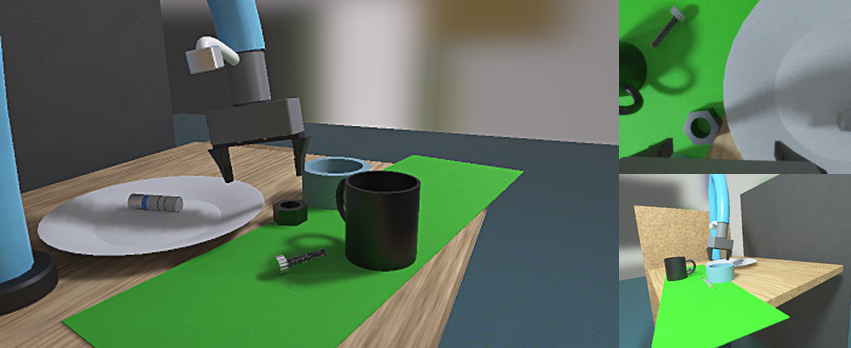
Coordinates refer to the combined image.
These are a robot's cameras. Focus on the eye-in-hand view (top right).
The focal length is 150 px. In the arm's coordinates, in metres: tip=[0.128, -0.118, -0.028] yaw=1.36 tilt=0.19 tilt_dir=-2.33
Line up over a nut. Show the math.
Nut: at (696, 131)
Spot straight below the gripper: (733, 128)
Offset right in the image ≈ -0.044 m
Offset up in the image ≈ -0.003 m
Image right, in the arm's axes = (cos(yaw), sin(yaw)) = (cos(1.36), sin(1.36)) = (0.209, 0.978)
Image up, in the arm's axes = (-sin(yaw), cos(yaw)) = (-0.978, 0.209)
Move = offset right × image right + offset up × image up = -0.044 × (0.209, 0.978) + (-0.003) × (-0.978, 0.209) = (-0.006, -0.044) m
Goal = tip + move = (0.128, -0.118) + (-0.006, -0.044) = (0.122, -0.162) m
Distance to move = √((-0.006)² + (-0.044)²) = 0.044 m
Lined up already (within 0.02 m)? 0.044 ≥ 0.02, so no
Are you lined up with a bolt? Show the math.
Bolt: at (669, 26)
Spot straight below the gripper: (733, 128)
Offset right in the image ≈ -0.079 m
Offset up in the image ≈ 0.123 m
Image right, in the arm's axes = (cos(yaw), sin(yaw)) = (cos(1.36), sin(1.36)) = (0.209, 0.978)
Image up, in the arm's axes = (-sin(yaw), cos(yaw)) = (-0.978, 0.209)
Move = offset right × image right + offset up × image up = -0.079 × (0.209, 0.978) + 0.123 × (-0.978, 0.209) = (-0.137, -0.052) m
Goal = tip + move = (0.128, -0.118) + (-0.137, -0.052) = (-0.009, -0.170) m
Distance to move = √((-0.137)² + (-0.052)²) = 0.147 m
Lined up (within 0.02 m)? 0.147 ≥ 0.02, so no
